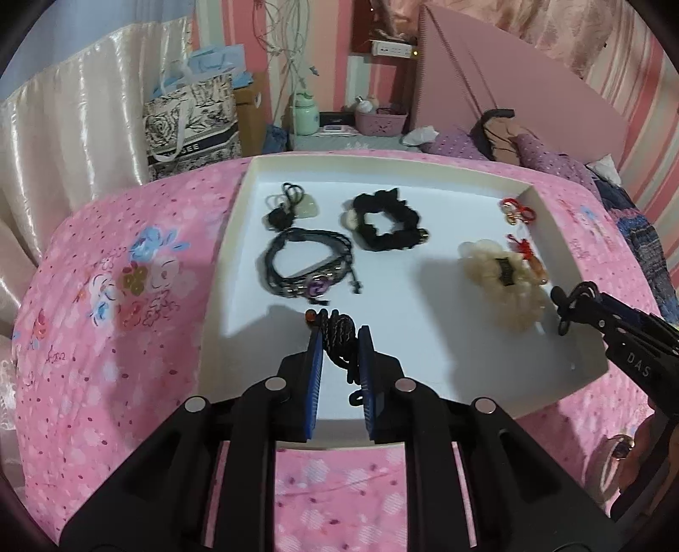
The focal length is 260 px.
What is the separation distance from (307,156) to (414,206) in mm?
116

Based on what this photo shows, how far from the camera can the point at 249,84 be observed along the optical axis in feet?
1.897

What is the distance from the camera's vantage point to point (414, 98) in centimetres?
77.5

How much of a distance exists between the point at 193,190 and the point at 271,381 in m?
0.241

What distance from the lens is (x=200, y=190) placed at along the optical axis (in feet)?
0.787

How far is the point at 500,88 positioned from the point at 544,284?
1.011 metres

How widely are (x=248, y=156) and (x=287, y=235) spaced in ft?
2.110

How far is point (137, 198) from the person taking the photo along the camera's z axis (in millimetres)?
240

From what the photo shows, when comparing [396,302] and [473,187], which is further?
[473,187]

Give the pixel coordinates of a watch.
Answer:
(620, 450)

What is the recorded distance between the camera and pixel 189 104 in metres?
0.426

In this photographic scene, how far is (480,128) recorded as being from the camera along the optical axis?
827 millimetres

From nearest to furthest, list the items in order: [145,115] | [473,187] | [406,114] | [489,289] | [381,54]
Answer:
[489,289]
[473,187]
[145,115]
[381,54]
[406,114]

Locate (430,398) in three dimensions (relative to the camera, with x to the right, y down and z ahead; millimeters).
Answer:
(27, 38, 69)

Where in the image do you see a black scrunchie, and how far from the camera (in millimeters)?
[386, 221], 234 millimeters

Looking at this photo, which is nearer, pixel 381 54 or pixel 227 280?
pixel 227 280

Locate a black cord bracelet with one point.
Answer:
(306, 268)

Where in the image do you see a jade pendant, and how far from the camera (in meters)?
[293,208], 0.214 meters

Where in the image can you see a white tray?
(221,272)

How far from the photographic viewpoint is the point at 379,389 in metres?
0.077

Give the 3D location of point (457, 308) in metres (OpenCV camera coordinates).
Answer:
(0.094, 0.029, 0.192)

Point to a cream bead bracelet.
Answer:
(505,285)

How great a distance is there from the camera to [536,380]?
0.519ft
